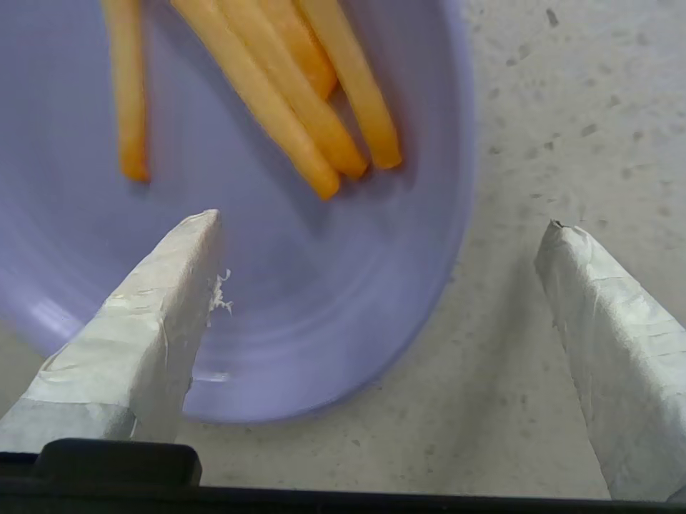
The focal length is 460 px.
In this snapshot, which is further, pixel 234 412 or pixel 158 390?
pixel 234 412

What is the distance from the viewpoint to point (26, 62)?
0.489 ft

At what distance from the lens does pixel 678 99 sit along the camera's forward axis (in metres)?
0.108

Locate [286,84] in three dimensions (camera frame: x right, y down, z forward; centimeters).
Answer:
(-1.5, -4.6, 12.4)

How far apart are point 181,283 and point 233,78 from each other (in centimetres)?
6.3

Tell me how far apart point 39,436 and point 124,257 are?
4.93 inches

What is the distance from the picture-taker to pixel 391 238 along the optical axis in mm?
138

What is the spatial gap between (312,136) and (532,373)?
0.106 m

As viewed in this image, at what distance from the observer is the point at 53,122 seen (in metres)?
0.158

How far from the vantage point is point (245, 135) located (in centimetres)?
14.3

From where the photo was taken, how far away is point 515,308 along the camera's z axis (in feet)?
0.479

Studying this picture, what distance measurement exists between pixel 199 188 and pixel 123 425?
0.330 ft

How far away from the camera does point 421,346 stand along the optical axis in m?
0.164

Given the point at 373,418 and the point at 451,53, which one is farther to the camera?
the point at 373,418

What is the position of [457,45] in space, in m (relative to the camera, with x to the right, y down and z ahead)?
(0.025, -0.046, 0.100)

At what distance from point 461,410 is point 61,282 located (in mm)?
166

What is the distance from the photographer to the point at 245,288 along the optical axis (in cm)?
16.9

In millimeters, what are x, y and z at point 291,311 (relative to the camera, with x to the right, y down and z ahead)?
(-18, 20, 166)

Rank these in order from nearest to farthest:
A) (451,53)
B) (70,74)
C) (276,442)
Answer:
1. (451,53)
2. (70,74)
3. (276,442)

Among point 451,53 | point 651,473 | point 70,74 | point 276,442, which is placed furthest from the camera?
point 276,442

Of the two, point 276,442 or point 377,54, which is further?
point 276,442

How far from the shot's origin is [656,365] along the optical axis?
0.258 feet
